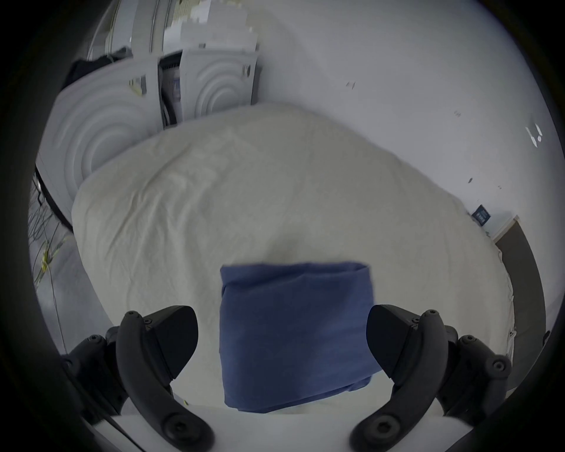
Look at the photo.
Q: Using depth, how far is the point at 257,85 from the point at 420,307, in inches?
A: about 57 inches
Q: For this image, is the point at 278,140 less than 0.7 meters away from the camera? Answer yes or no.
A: yes
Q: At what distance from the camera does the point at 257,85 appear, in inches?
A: about 36 inches
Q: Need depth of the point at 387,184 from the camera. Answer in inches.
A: about 19 inches
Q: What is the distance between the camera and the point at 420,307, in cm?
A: about 24 centimeters
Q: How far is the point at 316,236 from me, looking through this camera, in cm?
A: about 30 centimeters
